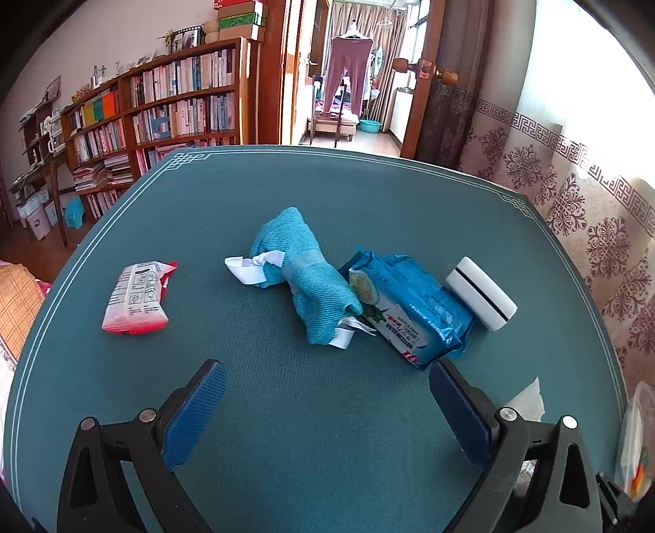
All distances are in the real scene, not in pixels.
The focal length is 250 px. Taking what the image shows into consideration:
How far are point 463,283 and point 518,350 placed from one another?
9.5 centimetres

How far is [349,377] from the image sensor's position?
0.16 meters

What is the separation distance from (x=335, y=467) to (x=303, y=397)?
49mm

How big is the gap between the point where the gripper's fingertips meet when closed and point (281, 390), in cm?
4.6

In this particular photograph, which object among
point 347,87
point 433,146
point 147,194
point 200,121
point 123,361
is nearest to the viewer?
point 123,361

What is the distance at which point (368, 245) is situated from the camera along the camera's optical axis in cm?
24.3

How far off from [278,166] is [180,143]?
1.22m

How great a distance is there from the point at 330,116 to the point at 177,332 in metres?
3.19

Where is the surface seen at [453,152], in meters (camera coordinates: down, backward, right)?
(-0.503, -0.752, 0.460)

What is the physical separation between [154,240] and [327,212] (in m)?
0.20

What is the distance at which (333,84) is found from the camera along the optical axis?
75.91 inches

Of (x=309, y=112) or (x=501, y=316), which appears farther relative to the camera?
(x=309, y=112)

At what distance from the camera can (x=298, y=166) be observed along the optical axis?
0.34 metres

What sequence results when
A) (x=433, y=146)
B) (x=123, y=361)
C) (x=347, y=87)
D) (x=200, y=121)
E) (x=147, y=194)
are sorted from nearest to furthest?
(x=123, y=361), (x=147, y=194), (x=433, y=146), (x=200, y=121), (x=347, y=87)

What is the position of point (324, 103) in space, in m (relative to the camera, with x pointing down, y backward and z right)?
(-1.893, -2.082, -0.047)

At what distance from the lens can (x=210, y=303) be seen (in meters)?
0.18

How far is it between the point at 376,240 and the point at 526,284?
0.20m

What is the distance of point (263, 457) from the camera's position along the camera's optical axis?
0.395ft

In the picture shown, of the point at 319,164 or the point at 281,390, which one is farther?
the point at 319,164

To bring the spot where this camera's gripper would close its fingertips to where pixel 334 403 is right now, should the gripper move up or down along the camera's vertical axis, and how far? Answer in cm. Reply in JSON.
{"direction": "down", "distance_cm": 3.7}

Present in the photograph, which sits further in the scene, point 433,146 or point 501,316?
point 433,146

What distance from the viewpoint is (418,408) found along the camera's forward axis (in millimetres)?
147

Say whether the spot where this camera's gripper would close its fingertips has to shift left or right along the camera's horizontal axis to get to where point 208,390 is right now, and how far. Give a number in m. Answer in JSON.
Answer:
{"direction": "left", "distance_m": 0.050}

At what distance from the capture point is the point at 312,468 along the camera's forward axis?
11.9 cm

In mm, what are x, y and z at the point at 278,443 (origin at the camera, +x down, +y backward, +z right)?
(91, -127, -30)

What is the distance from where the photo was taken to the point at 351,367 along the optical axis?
164mm

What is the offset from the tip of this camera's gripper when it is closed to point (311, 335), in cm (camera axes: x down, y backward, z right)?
(-0.5, -2.5, -1.1)
